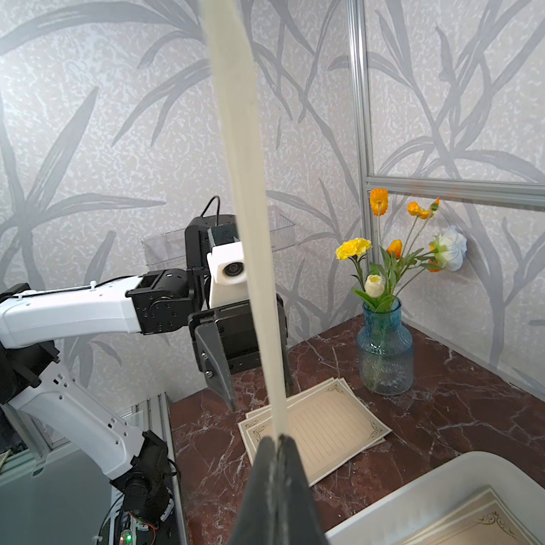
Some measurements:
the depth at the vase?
66.0 cm
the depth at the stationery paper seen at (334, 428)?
65.2 cm
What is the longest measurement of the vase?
18.8 cm
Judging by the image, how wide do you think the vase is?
11.5 cm
